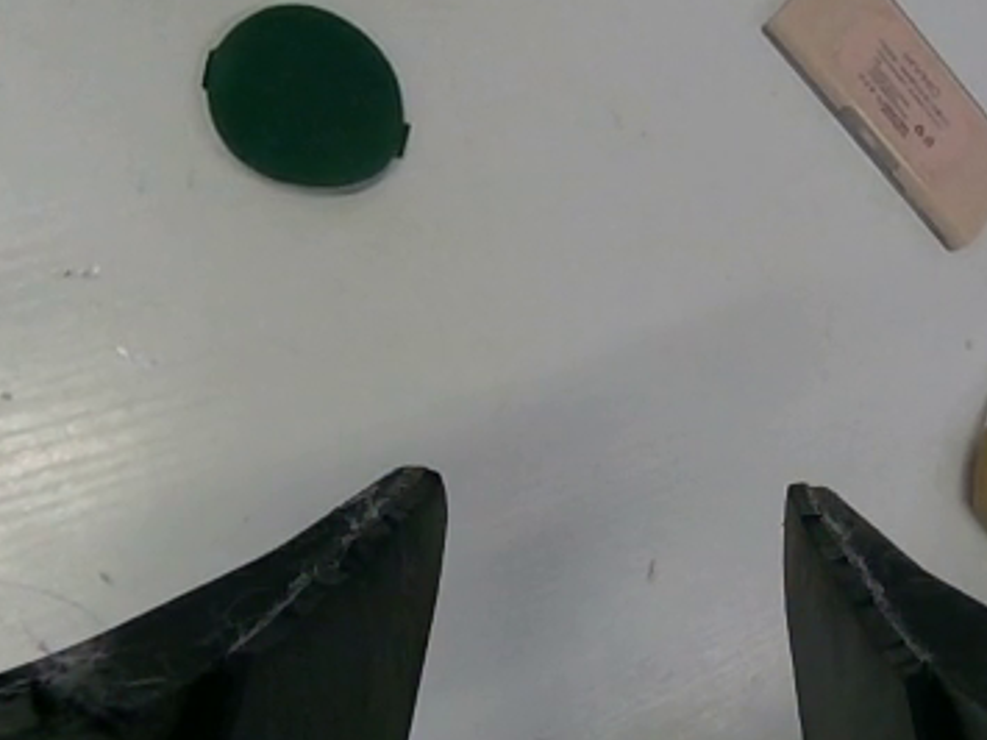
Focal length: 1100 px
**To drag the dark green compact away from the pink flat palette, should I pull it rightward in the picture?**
No.

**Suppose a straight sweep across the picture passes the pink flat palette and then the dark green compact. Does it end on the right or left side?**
Left.

